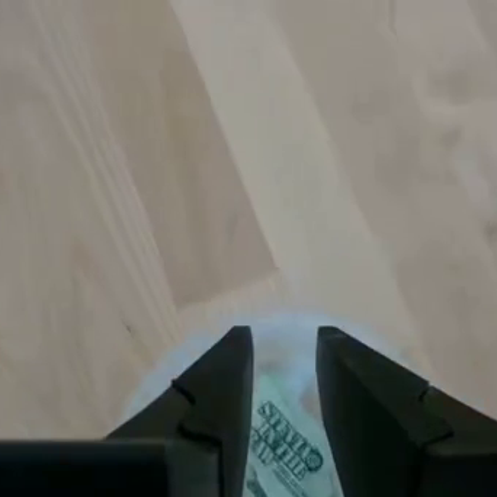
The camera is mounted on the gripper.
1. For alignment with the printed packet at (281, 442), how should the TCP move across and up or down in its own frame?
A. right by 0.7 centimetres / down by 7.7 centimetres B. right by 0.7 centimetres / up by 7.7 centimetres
A.
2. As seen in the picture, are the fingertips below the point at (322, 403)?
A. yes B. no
B.
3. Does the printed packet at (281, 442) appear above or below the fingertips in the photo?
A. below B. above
A.
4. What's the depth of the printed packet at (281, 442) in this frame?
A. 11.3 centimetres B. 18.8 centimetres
B.
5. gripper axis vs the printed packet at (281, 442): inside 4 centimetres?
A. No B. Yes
A.
